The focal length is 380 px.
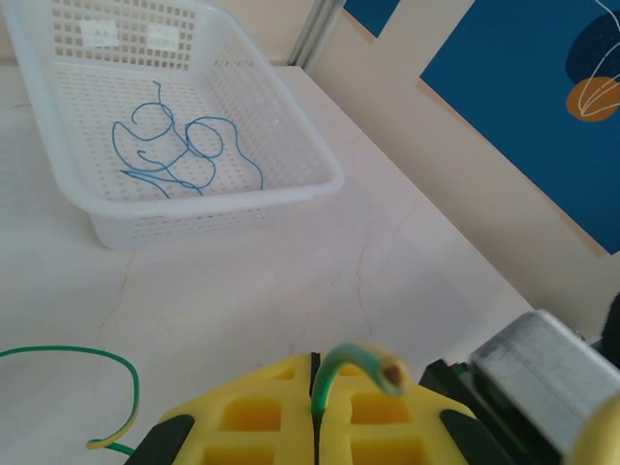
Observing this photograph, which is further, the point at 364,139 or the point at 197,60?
the point at 364,139

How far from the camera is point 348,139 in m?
0.673

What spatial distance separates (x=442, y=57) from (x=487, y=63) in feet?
0.248

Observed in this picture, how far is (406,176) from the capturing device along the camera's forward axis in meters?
0.687

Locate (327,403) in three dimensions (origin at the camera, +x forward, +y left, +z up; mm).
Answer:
(68, -3, -31)

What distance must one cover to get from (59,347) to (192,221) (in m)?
0.138

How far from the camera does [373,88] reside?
72.9 centimetres

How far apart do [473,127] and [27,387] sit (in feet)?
2.176

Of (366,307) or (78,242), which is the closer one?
(78,242)

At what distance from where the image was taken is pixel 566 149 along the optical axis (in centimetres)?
56.2

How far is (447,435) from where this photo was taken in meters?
0.058

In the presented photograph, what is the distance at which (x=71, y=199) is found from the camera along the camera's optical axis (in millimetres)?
246

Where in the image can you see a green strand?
[113, 356]

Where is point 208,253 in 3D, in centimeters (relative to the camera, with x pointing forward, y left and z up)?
(39.3, 10.5, -2.2)

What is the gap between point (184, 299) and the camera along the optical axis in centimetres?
35.0

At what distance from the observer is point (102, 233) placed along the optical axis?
1.044 feet

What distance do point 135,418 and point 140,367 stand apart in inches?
1.47

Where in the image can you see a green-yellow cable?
(363, 361)

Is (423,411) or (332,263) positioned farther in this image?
(332,263)
